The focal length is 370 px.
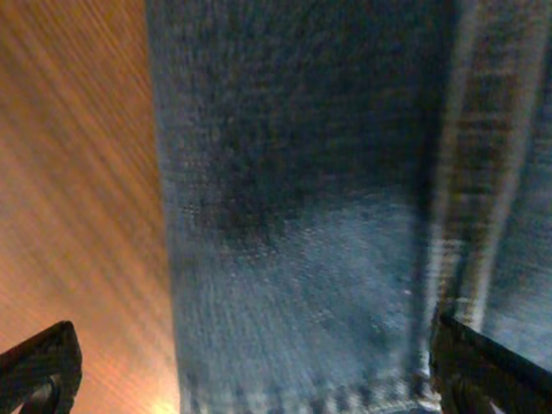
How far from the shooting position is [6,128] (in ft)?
0.344

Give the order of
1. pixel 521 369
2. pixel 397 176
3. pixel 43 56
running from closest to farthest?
1. pixel 521 369
2. pixel 43 56
3. pixel 397 176

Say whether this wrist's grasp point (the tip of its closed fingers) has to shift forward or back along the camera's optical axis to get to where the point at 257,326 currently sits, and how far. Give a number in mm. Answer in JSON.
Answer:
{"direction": "forward", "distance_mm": 37}

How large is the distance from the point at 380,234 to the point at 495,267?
0.147 ft

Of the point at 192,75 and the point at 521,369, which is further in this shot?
the point at 192,75

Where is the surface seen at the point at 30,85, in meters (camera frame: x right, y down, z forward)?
(-0.070, -0.035, 0.103)

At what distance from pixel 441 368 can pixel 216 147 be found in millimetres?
85

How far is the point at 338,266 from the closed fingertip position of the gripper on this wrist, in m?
0.045

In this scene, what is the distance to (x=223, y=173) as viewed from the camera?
117 mm

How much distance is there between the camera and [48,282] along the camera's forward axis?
119mm

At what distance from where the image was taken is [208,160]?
115 millimetres

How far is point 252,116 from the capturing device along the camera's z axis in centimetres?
11.2

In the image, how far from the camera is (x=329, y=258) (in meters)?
0.128

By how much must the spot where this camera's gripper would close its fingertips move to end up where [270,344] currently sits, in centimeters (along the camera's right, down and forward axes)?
(0.3, 1.6, 3.9)

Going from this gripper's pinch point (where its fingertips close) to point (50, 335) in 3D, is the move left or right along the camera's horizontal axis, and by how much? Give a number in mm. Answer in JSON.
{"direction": "left", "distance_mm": 46}

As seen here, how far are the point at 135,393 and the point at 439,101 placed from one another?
14.6 cm

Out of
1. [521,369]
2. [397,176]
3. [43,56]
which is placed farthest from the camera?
[397,176]

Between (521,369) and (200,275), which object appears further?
(200,275)

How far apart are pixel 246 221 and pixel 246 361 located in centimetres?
5.3

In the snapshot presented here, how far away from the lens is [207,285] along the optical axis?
127 millimetres

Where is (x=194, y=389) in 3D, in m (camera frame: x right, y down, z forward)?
(-0.030, 0.068, 0.137)

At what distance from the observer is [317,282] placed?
0.130 meters

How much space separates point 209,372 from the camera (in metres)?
0.135

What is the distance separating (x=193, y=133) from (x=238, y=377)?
8.9 cm

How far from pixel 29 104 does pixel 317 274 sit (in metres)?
0.104

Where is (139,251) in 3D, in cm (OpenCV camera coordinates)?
(-4.5, 1.5, 12.2)

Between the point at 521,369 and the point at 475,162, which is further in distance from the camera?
the point at 475,162
